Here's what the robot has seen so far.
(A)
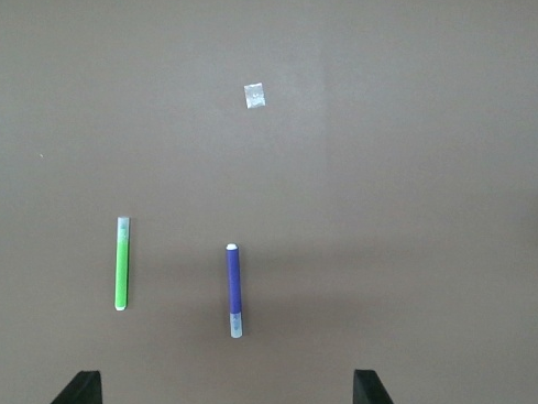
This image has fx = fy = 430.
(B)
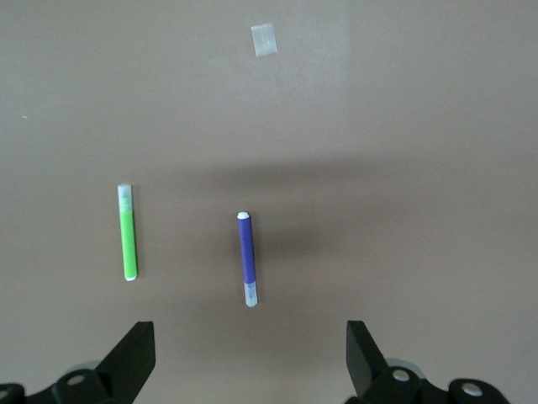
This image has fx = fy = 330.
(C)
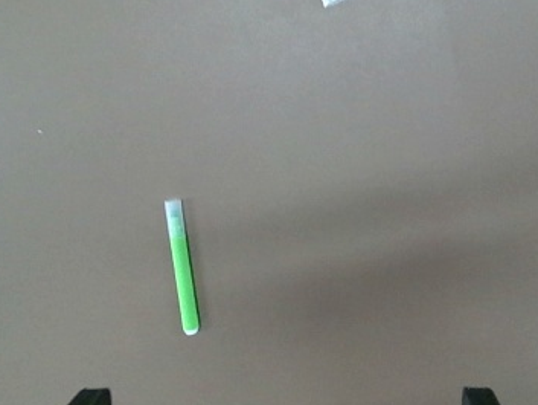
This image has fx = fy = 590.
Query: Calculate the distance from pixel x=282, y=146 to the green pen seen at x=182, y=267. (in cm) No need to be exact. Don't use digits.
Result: fifteen centimetres
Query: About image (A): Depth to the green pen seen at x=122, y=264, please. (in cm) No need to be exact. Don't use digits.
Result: fifty-eight centimetres
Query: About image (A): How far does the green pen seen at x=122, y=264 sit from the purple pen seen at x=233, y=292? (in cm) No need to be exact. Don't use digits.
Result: sixteen centimetres
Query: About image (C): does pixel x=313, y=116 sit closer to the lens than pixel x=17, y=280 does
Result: yes
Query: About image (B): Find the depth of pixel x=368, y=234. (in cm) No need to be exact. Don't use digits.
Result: forty-one centimetres
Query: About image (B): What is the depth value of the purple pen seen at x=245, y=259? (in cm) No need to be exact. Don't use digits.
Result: forty-two centimetres
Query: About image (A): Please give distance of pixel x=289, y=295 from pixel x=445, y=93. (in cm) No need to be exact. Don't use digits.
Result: thirty-four centimetres
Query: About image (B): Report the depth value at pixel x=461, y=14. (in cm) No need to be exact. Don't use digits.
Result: thirty-four centimetres
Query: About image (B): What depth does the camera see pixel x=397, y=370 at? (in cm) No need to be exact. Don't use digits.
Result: eleven centimetres
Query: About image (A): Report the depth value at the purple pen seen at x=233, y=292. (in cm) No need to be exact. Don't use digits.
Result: fifty-eight centimetres
